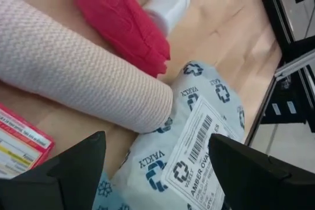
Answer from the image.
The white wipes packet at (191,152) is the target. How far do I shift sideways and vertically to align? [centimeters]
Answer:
right: 4.1 cm; down: 5.2 cm
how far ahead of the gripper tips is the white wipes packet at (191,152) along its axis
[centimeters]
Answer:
6.5 cm
